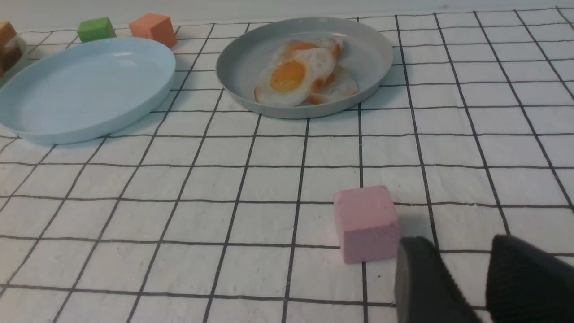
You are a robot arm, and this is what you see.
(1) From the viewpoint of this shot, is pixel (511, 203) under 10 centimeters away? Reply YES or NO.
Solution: NO.
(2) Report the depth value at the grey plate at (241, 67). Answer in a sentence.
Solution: The camera is separated from the grey plate at (241, 67) by 46.7 centimeters.
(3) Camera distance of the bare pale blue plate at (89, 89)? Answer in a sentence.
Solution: The z-distance from the camera to the bare pale blue plate at (89, 89) is 46.2 centimeters.
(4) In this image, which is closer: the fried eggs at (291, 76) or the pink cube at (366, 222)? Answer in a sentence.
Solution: For the fried eggs at (291, 76) versus the pink cube at (366, 222), closer to the camera is the pink cube.
